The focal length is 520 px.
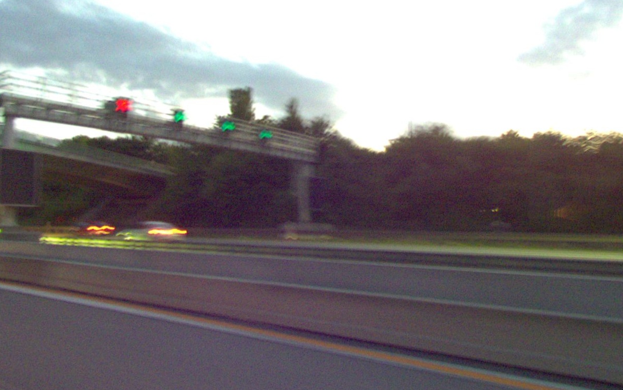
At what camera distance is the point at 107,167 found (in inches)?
2026

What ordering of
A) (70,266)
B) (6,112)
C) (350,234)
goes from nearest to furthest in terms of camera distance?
1. (70,266)
2. (6,112)
3. (350,234)

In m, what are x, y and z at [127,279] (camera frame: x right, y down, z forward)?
(-3.20, 1.43, 8.99)

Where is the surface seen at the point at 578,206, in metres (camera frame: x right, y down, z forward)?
(14.93, 0.65, 29.69)

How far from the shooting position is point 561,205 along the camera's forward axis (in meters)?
30.2

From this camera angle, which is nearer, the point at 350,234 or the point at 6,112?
the point at 6,112

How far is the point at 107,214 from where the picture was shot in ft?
215

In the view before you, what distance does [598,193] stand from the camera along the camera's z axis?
28909 mm

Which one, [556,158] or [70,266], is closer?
[70,266]

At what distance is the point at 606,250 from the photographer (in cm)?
2438

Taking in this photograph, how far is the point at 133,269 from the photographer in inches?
356

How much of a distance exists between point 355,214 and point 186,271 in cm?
3094

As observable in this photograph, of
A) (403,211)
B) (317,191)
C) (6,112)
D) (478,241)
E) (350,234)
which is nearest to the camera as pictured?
(6,112)

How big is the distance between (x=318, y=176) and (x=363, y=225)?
637 cm

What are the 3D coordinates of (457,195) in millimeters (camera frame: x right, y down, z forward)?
(9597, 61, 34726)

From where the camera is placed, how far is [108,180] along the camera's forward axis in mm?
55234

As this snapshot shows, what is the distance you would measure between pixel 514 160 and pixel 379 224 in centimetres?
1000

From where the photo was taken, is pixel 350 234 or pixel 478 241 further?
pixel 350 234

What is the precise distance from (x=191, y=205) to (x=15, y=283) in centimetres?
4068

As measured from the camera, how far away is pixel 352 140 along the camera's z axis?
46463 mm

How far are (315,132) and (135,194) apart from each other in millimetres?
31041

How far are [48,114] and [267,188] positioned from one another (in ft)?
76.7

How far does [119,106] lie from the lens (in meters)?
27.3
